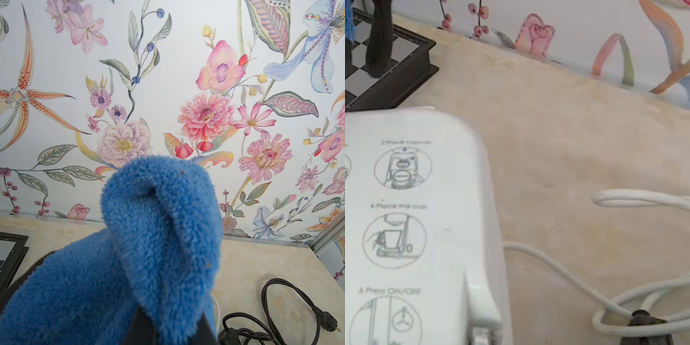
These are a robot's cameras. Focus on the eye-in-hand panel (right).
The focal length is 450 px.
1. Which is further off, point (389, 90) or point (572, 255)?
Point (389, 90).
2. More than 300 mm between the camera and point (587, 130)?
Yes.
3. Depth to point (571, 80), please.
~574 mm.
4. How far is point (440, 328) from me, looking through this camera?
~125 mm.
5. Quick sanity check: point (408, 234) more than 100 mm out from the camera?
Yes.
